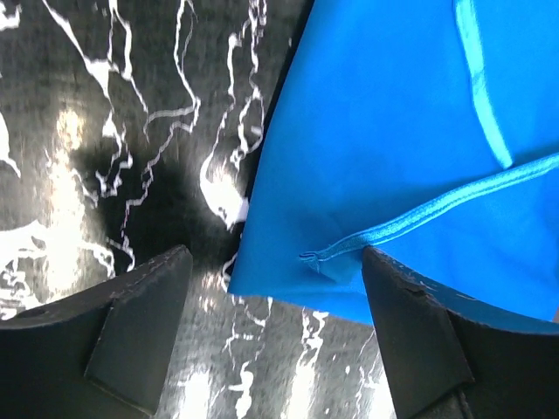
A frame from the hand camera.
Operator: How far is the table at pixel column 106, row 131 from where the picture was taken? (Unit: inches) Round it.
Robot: 5 inches
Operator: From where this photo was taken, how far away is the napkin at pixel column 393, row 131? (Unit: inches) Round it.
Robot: 7 inches
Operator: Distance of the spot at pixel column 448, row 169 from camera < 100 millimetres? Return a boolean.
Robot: False
